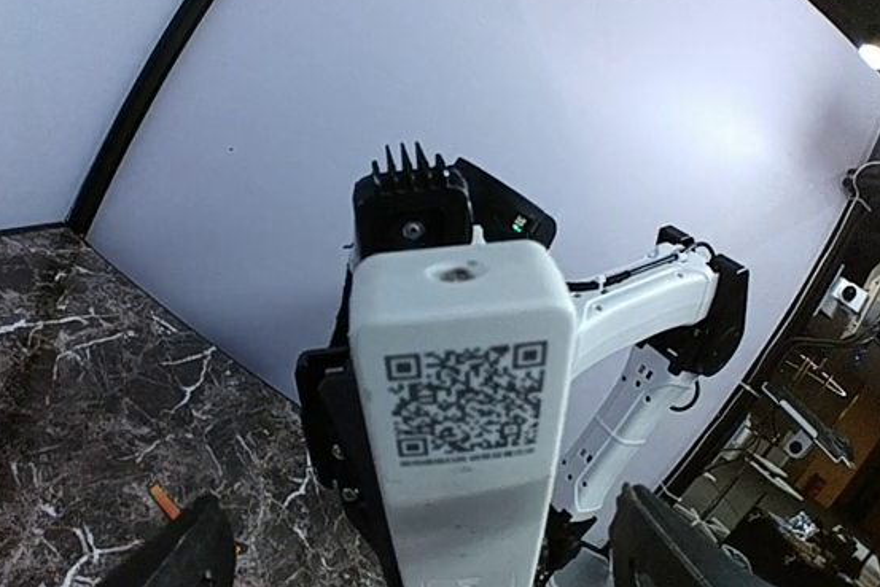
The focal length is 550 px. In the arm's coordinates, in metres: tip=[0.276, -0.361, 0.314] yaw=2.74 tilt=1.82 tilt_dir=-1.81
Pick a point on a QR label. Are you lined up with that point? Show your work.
QR label: at (468, 403)
Spot straight below the gripper: (424, 523)
Error right in the image ≈ -0.009 m, after correcting for the viewing angle (in raw pixels, the point is right of the landing spot)
Error up in the image ≈ -0.004 m
Image right, in the arm's axes = (cos(yaw), sin(yaw)) = (cos(2.74), sin(2.74)) = (-0.920, 0.391)
Image up, in the arm's axes = (-sin(yaw), cos(yaw)) = (-0.391, -0.920)
Move = error right × image right + error up × image up = -0.009 × (-0.920, 0.391) + (-0.004) × (-0.391, -0.920) = (0.010, 0.000) m
Goal = tip + move = (0.276, -0.361) + (0.010, 0.000) = (0.286, -0.361) m
Distance to move = √(0.010² + 0.000²) = 0.010 m
Lined up (within 0.02 m)? 0.010 < 0.02, so yes
